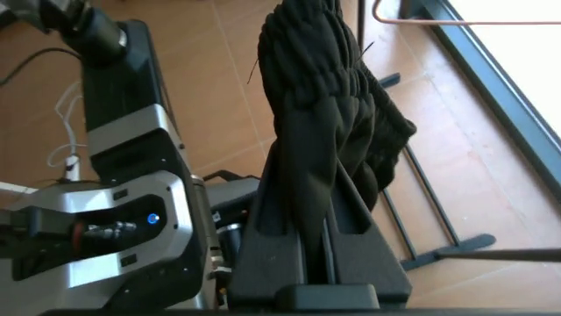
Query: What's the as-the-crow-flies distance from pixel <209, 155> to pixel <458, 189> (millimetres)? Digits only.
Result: 1123
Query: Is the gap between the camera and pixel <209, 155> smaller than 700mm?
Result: No.
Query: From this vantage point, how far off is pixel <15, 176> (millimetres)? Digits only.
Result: 1744
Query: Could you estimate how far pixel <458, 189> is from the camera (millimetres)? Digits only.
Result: 1157
